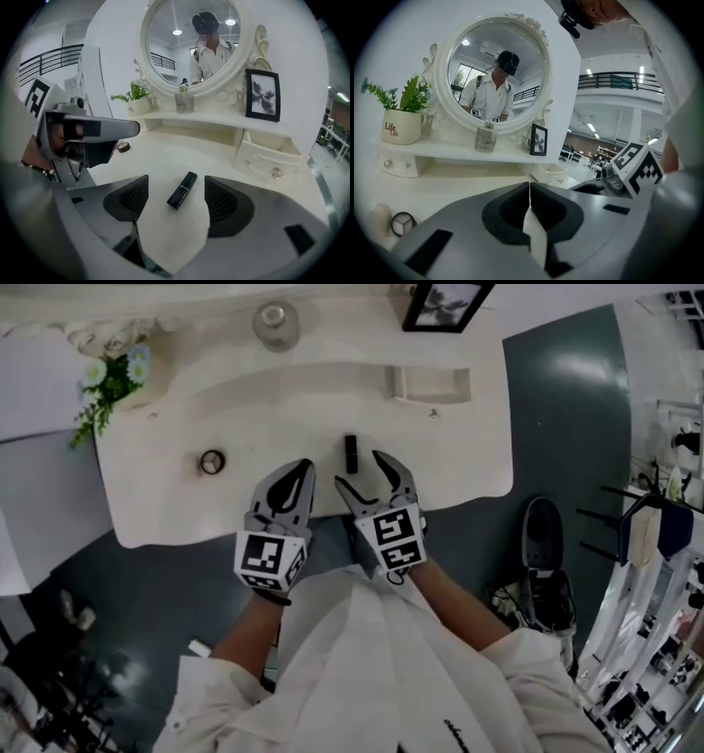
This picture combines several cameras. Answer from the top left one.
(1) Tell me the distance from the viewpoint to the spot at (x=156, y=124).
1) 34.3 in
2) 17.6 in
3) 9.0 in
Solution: 2
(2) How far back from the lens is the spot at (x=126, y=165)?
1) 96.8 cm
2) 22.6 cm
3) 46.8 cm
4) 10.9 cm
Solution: 2
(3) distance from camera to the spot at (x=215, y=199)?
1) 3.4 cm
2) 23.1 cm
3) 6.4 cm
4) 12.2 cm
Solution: 3
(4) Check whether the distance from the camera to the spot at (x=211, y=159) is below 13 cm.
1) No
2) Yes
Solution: 1
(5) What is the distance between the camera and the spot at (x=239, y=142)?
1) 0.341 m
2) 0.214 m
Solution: 2
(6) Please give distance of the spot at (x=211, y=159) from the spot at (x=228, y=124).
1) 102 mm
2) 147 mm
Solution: 1
